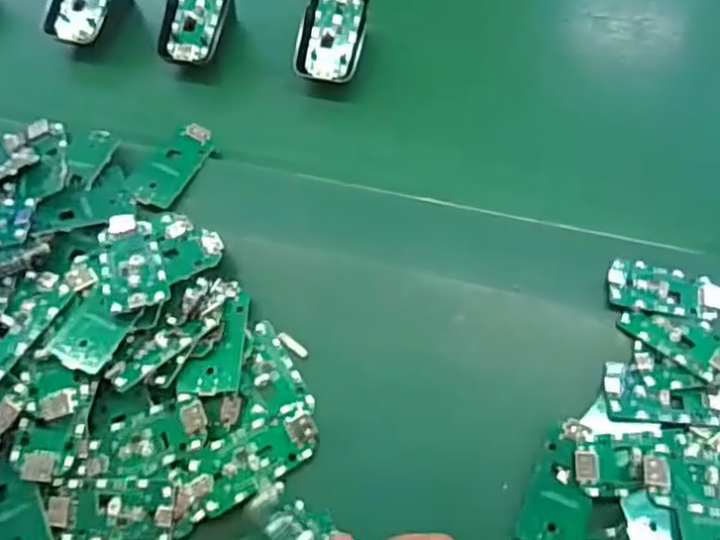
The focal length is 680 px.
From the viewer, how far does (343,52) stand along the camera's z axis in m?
0.456

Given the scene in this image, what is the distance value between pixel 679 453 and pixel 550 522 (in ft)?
0.242

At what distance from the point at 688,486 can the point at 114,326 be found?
0.993ft

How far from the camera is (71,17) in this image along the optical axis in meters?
0.490

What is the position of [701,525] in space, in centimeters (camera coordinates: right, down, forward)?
(16.4, 11.9, 32.5)

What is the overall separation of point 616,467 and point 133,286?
0.268m

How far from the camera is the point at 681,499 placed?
1.074 ft

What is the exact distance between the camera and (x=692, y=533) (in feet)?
1.065

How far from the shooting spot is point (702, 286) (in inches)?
14.83

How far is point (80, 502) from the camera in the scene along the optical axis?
1.223ft

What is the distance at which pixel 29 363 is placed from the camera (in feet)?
1.227

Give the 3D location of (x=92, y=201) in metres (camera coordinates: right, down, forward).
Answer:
(-0.157, -0.044, 0.420)

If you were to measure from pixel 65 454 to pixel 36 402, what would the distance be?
0.030 metres

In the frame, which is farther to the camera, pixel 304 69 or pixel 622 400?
pixel 304 69

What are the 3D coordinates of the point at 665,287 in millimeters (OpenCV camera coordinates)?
(177, 9, 380)

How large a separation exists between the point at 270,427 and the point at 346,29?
0.265 m

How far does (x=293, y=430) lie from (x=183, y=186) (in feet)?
0.557

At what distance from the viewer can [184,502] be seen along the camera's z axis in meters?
0.363

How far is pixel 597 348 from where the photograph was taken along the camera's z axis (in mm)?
380
